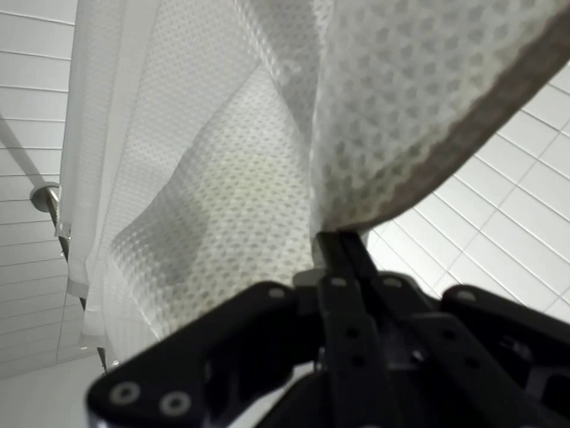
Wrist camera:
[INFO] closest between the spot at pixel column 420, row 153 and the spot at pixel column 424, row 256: the spot at pixel column 420, row 153
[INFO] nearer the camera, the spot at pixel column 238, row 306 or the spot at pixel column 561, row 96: the spot at pixel column 238, row 306
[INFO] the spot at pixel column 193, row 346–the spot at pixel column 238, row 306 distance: 2 centimetres
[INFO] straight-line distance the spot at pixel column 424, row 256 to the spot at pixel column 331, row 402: 125 centimetres
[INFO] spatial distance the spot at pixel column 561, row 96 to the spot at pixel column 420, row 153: 102 centimetres
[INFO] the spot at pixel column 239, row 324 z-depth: 10 centimetres
